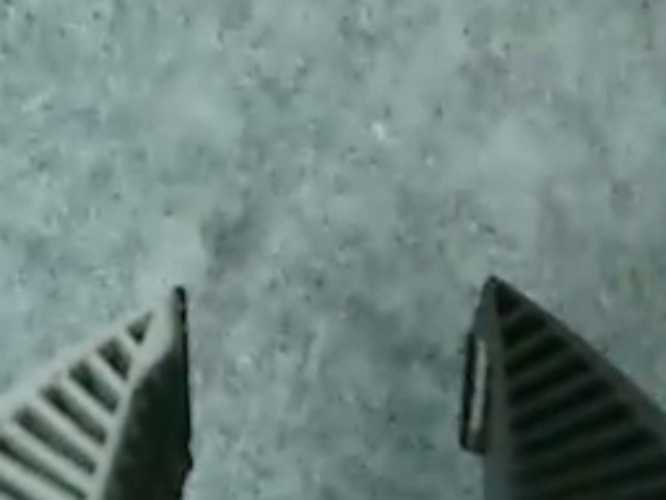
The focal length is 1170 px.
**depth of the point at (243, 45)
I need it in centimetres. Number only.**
19.2

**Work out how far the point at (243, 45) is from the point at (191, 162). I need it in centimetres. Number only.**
2.2

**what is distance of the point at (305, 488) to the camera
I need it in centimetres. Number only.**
18.0

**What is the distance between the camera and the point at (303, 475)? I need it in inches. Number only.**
7.1

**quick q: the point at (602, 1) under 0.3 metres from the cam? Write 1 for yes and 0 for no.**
1

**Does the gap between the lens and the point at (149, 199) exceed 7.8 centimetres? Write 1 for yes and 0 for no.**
1

